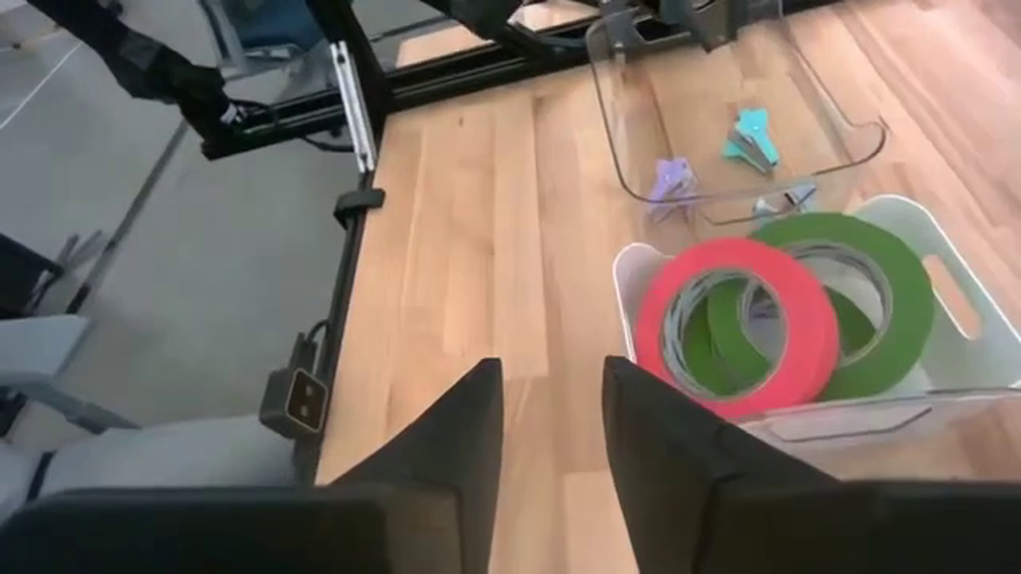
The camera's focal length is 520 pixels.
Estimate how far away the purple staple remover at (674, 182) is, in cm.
46.6
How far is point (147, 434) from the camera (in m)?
0.755
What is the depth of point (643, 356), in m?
0.346
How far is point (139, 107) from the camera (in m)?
3.142
